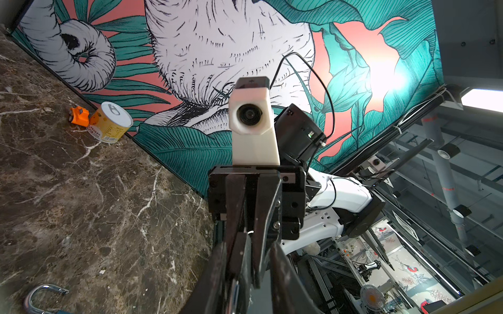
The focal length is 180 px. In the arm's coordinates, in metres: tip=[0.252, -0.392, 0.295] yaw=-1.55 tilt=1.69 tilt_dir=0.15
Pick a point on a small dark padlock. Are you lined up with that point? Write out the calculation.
Small dark padlock: at (242, 258)
Going straight down, the gripper lands at: (232, 263)
Gap right in the picture ≈ 0.006 m
Gap up in the picture ≈ 0.006 m
Picture right, in the arm's axes = (cos(yaw), sin(yaw)) = (cos(-1.55), sin(-1.55)) = (0.021, -1.000)
Picture up, in the arm's axes = (-sin(yaw), cos(yaw)) = (1.000, 0.021)
Move = gap right × picture right + gap up × picture up = 0.006 × (0.021, -1.000) + 0.006 × (1.000, 0.021) = (0.006, -0.006) m
Target = tip + move = (0.252, -0.392) + (0.006, -0.006) = (0.258, -0.398) m
Distance to move = √(0.006² + (-0.006)²) = 0.008 m
Lined up (within 0.02 m)? 0.008 < 0.02, so yes
